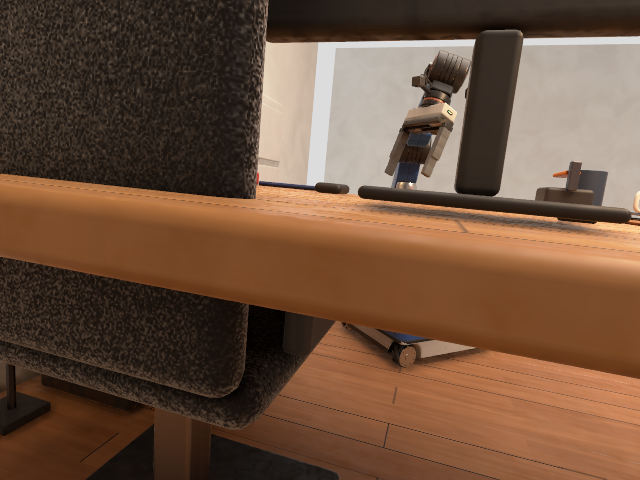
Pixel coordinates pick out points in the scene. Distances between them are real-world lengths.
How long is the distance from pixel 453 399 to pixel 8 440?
1.456 metres

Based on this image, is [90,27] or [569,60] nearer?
[90,27]

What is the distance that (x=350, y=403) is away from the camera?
1391 millimetres

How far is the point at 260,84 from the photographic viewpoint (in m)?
0.387

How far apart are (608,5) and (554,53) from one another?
624.3 centimetres

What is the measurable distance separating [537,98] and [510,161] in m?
0.932

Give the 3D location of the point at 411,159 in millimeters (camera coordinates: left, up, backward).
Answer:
(-343, 302, -1421)

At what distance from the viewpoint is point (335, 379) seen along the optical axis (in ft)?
5.098

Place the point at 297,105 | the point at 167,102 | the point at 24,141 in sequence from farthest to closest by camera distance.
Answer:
1. the point at 297,105
2. the point at 24,141
3. the point at 167,102

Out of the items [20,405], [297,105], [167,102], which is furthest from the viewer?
[297,105]

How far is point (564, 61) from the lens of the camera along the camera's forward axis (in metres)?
5.297

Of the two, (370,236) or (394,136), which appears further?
(394,136)

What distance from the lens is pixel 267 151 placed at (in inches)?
104.22

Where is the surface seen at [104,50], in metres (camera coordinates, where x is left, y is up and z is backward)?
(0.226, 0.199, -0.398)

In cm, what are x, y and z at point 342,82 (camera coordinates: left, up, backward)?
(-36.9, 258.2, -621.6)

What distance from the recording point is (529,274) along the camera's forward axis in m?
0.187

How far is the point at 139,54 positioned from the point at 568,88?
6.446 m

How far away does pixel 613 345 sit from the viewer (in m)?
0.179

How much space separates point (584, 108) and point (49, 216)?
660.2 centimetres

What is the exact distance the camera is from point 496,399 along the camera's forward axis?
151.1cm

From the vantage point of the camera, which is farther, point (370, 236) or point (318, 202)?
point (318, 202)

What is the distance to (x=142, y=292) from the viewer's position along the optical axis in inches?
16.51

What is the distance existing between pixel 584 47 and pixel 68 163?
263.50 inches
